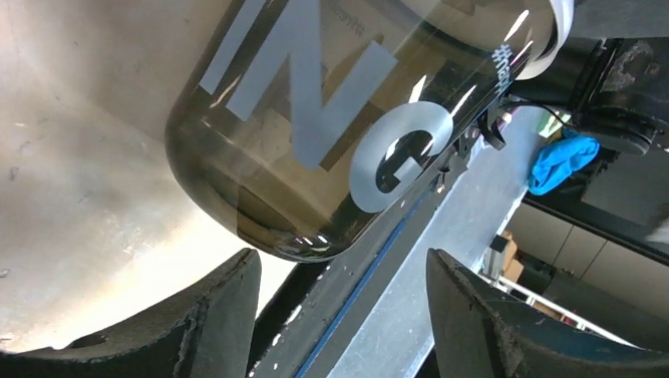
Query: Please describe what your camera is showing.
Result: A smoky, see-through container with large pale letters is over a scuffed metal surface, with my two dark gripper fingers in front and a cluttered work area with a blue crumpled item off to the right.
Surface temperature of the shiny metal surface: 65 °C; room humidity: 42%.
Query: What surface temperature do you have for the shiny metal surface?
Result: 65 °C
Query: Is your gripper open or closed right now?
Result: My gripper is open, with a clear gap between its two fingers.
Query: What's the z-distance of the spot at (529, 220) from the camera in cm?
Result: 431.9
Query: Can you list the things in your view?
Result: I can see a dark see-through container with pale lettering, a shiny metal surface, two dark gripper fingers, a grey strip with a blue line, a bright blue crumpled item and some black equipment.
